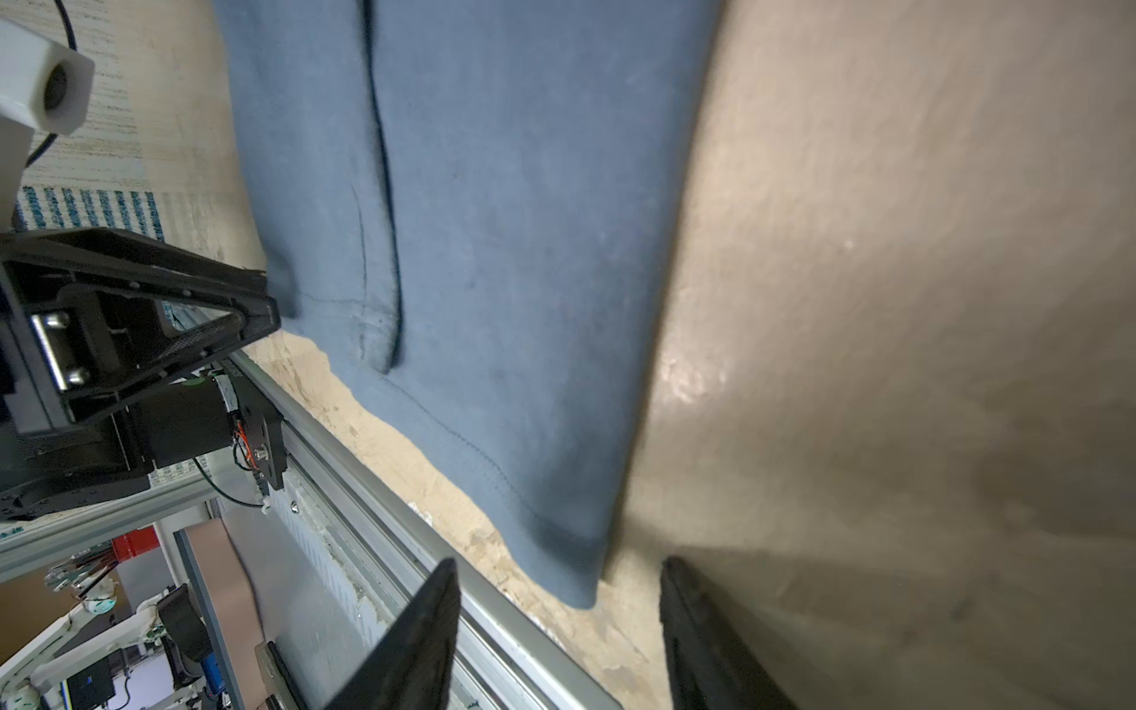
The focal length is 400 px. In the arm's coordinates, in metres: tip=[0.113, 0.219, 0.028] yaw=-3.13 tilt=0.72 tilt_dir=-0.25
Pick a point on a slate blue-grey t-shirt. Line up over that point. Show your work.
Slate blue-grey t-shirt: pixel (503, 246)
Where the gripper would land: (596, 539)
Offset right in the image: about -0.023 m
Offset up in the image: about 0.070 m
Image right, in the arm's axes = (cos(yaw), sin(yaw)) = (cos(-3.13), sin(-3.13)) = (-1.000, -0.012)
Image up, in the arm's axes = (-sin(yaw), cos(yaw)) = (0.012, -1.000)
Move = offset right * image right + offset up * image up = -0.023 * (-1.000, -0.012) + 0.070 * (0.012, -1.000) = (0.024, -0.070) m
Target = tip + move = (0.113, 0.219) + (0.024, -0.070) = (0.137, 0.149) m
Length of the move = sqrt(0.024^2 + (-0.070)^2) = 0.074 m
Lined up to begin with (within 0.02 m)? 0.074 >= 0.02, so no
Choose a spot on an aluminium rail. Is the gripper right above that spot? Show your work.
Aluminium rail: pixel (380, 510)
Where the gripper would land: (596, 539)
Offset right in the image: about -0.137 m
Offset up in the image: about -0.060 m, after correcting for the viewing angle (in raw pixels, the point is above the landing spot)
Image right, in the arm's axes = (cos(yaw), sin(yaw)) = (cos(-3.13), sin(-3.13)) = (-1.000, -0.012)
Image up, in the arm's axes = (-sin(yaw), cos(yaw)) = (0.012, -1.000)
Move = offset right * image right + offset up * image up = -0.137 * (-1.000, -0.012) + (-0.060) * (0.012, -1.000) = (0.136, 0.062) m
Target = tip + move = (0.113, 0.219) + (0.136, 0.062) = (0.249, 0.281) m
Length of the move = sqrt(0.136^2 + 0.062^2) = 0.149 m
Lined up (within 0.02 m)? 0.149 >= 0.02, so no
